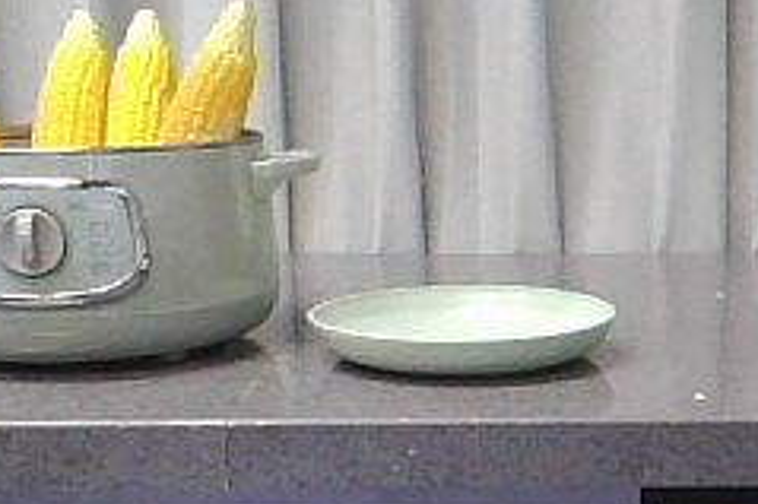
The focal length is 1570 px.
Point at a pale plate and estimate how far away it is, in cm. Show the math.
Position in the image: (455, 347)
Edges: (315, 328), (607, 328)
Apparent size = 607 - 315 = 292 px
Real size: about 17.8 cm
Distance = focal length * real size / apparent size = 1570 * 17.8 / 292 = 95.7 cm
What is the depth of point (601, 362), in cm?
99.9
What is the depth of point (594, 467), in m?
0.864
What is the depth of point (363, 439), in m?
0.852
